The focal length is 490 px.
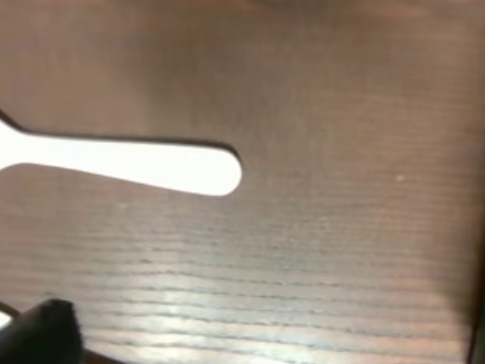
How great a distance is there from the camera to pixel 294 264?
254 mm

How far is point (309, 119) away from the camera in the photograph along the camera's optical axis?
0.25 metres

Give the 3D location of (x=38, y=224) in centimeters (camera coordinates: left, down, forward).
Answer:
(9.8, 2.0, 24.7)

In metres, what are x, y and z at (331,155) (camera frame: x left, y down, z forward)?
(-0.046, -0.014, 0.249)

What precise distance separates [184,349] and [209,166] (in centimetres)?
9.4

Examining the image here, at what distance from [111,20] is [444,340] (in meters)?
0.24

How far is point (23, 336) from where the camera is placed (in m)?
0.09

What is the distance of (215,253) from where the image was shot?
0.25 m

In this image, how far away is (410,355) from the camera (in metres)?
0.26

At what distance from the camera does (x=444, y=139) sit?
0.25 m

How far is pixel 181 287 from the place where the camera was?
0.25 metres

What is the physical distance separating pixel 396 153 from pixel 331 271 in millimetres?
70

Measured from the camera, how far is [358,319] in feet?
0.85

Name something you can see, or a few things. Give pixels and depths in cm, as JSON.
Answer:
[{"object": "white spoon", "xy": [67, 153], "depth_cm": 24.4}]

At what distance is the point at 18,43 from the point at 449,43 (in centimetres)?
21.4
